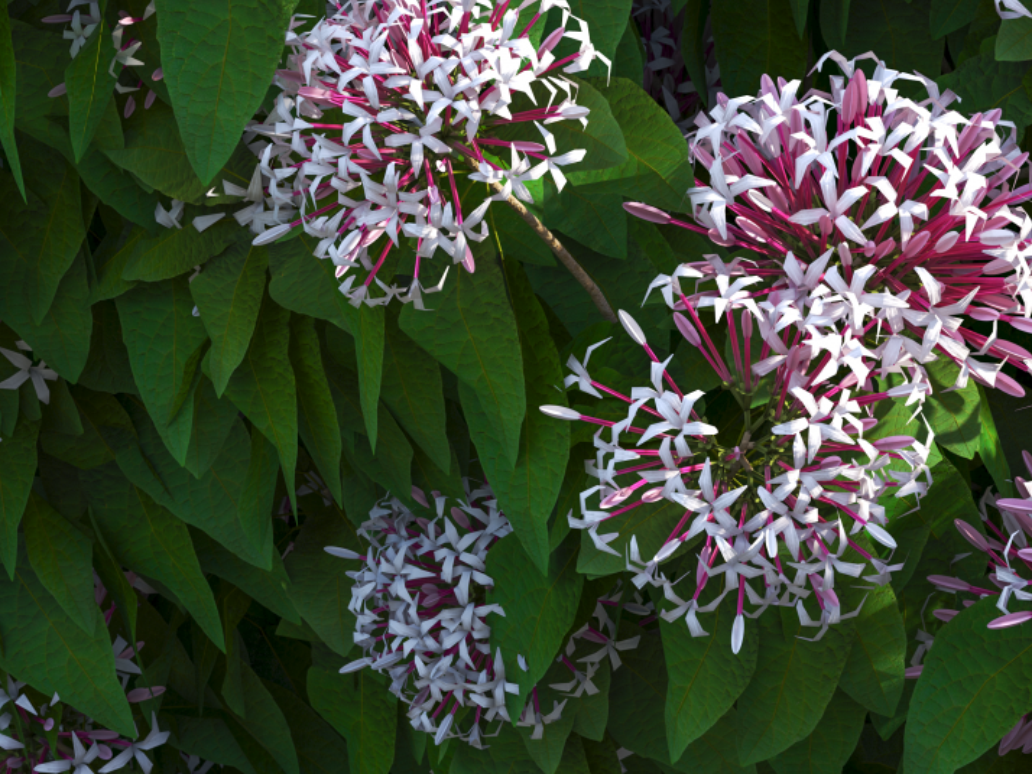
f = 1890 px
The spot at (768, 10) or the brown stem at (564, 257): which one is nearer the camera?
brown stem at (564, 257)
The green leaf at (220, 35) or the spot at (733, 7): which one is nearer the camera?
green leaf at (220, 35)
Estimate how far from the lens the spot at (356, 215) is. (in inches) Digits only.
31.2
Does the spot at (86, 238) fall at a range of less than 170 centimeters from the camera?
Yes.
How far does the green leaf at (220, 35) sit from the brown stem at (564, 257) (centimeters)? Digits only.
17.7
